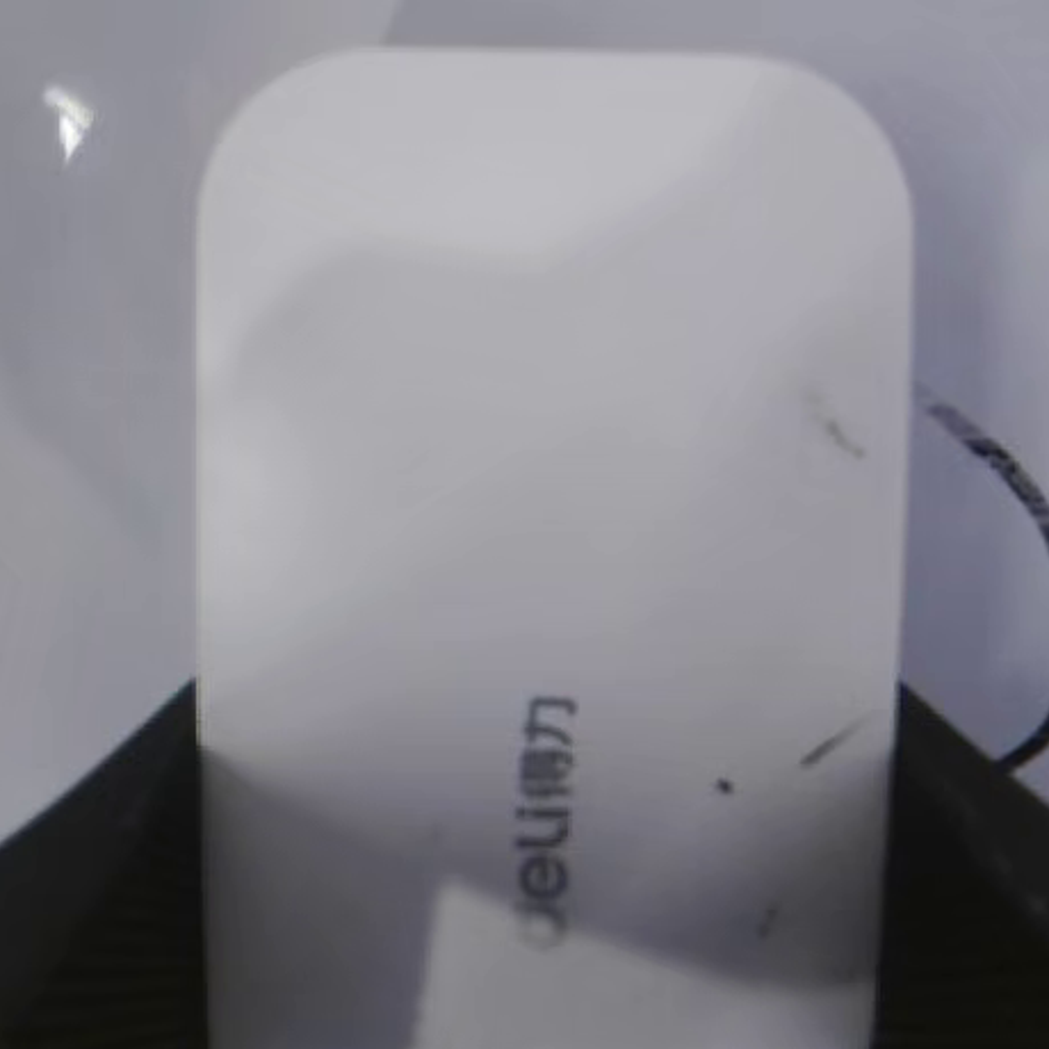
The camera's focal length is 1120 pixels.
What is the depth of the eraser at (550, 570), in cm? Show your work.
Actual size ≈ 6.1 cm
Edge pixels: (197, 570), (901, 570)
Size in pixels = 901 − 197 = 704 px
Depth = focal length × actual size / size in pixels = 1120 × 6.1 / 704 = 9.7 cm
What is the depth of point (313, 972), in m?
0.098
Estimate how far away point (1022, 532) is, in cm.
14.0
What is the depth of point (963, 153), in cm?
13.2
